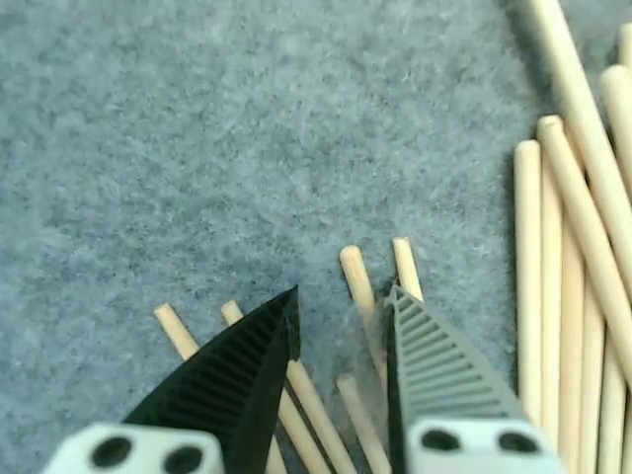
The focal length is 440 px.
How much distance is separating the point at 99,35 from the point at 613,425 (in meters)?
0.17

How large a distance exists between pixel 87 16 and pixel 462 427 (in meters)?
0.12

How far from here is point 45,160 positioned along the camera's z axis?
11.5 cm

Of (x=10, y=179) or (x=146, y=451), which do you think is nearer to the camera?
(x=146, y=451)

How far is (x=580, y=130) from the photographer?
0.347 feet

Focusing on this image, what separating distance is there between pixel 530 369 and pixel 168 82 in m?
0.12

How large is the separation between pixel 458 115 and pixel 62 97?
9.9 centimetres

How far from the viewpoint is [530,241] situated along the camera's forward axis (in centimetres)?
11.5

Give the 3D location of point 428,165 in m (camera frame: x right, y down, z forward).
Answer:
(0.029, -0.018, 0.114)

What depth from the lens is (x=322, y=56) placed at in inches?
4.28

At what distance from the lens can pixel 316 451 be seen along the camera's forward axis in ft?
0.43

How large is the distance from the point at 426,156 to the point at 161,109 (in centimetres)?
6.8

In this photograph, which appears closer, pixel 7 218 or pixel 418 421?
pixel 418 421

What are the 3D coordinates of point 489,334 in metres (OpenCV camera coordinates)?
(0.049, 0.027, 0.126)

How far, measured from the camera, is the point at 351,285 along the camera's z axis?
4.76 inches

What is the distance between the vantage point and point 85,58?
0.359ft

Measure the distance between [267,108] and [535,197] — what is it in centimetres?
7.1

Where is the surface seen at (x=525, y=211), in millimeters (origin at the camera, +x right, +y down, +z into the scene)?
(53, -6, 113)

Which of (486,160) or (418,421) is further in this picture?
(486,160)

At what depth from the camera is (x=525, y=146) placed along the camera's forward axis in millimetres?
108

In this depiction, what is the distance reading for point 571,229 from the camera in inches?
4.53
